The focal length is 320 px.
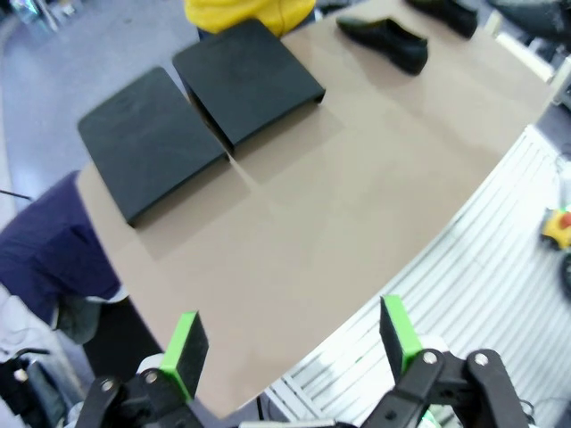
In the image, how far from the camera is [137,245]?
0.561 metres

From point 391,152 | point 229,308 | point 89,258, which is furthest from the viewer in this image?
point 89,258

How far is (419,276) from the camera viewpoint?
659 mm

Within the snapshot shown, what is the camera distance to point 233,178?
0.603m

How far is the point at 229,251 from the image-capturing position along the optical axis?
552 millimetres

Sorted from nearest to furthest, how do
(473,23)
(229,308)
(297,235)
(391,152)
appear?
(229,308) → (297,235) → (391,152) → (473,23)

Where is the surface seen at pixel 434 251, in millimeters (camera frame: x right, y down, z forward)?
(324, 73, 676)

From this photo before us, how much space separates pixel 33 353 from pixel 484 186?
2.137 meters

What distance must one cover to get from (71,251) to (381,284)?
3.004 feet

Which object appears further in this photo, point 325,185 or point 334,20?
point 334,20

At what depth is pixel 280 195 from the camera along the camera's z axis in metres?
0.587

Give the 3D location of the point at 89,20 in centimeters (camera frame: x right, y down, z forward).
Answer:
(-218.2, -217.0, 256.2)

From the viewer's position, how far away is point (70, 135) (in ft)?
6.375

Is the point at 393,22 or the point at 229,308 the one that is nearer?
the point at 229,308

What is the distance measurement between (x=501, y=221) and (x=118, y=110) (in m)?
0.900

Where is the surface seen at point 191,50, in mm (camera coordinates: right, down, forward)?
(-204, -348, 586)

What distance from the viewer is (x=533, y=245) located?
66.3cm

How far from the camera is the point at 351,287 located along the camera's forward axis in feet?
1.708

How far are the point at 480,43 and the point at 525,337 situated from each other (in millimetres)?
821

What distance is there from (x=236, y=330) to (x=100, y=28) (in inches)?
133.24

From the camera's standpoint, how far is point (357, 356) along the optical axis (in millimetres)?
608

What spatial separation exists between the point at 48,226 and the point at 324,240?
2.738 ft

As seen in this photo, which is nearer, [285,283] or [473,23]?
[285,283]
